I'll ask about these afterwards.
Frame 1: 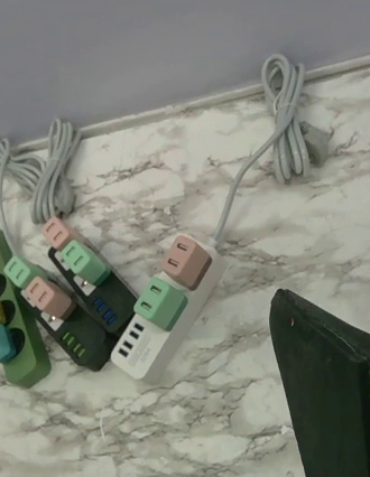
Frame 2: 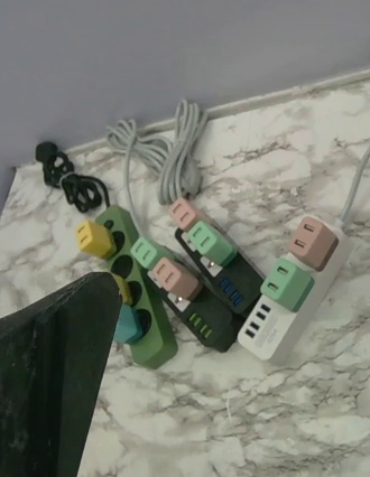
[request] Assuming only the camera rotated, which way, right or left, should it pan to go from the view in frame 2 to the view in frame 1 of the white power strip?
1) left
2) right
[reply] 2)
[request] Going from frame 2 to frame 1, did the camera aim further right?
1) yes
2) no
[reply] 1)
